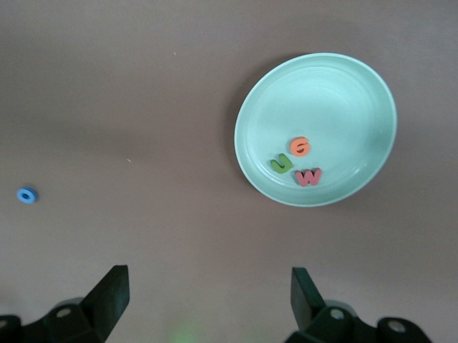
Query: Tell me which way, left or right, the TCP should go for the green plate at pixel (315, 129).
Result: right
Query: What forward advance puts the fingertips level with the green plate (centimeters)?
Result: 20.8 cm
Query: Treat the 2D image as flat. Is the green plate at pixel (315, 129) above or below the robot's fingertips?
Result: above
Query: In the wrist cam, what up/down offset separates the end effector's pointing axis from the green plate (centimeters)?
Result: 9.2 cm up
